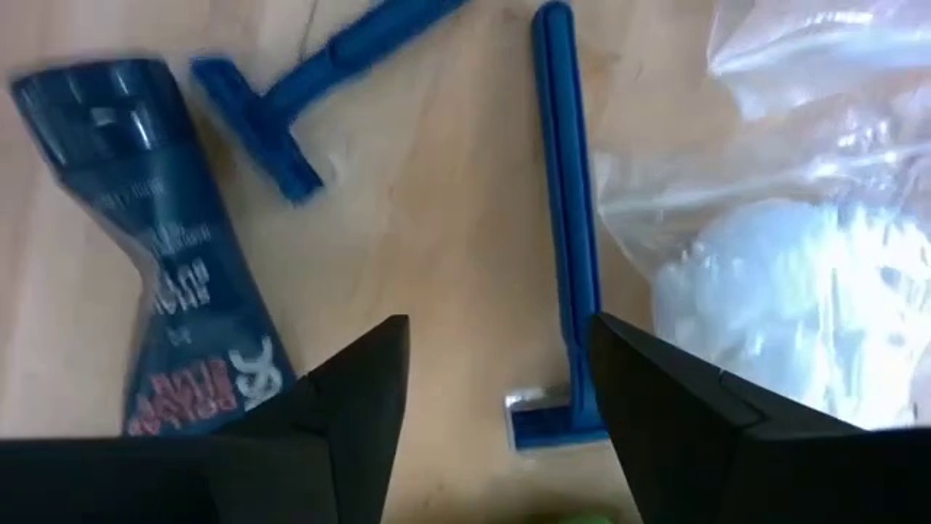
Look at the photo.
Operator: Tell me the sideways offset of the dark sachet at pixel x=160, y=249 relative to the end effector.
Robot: 7.4 cm left, more or less.
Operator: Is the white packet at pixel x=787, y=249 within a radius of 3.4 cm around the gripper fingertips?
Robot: nope
